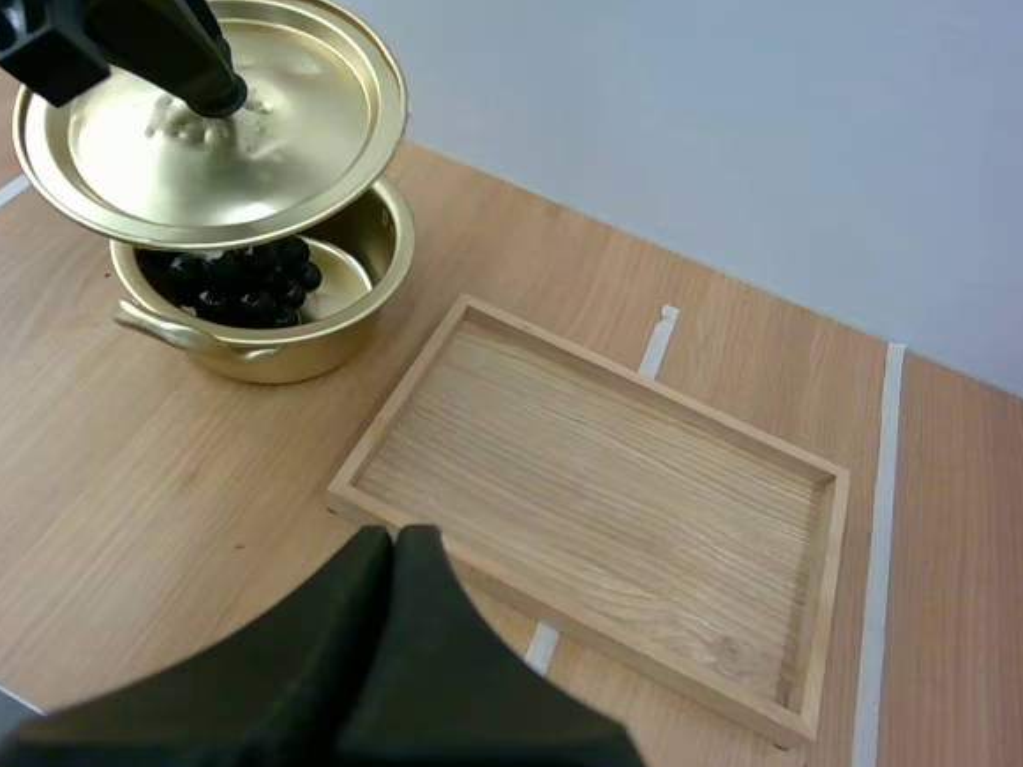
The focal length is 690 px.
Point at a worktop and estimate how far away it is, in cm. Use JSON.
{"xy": [120, 505], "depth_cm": 35.2}
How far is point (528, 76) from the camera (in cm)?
47.3
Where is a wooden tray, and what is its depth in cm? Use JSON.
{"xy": [584, 358], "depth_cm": 42.2}
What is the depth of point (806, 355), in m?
0.481
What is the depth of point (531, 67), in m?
0.466
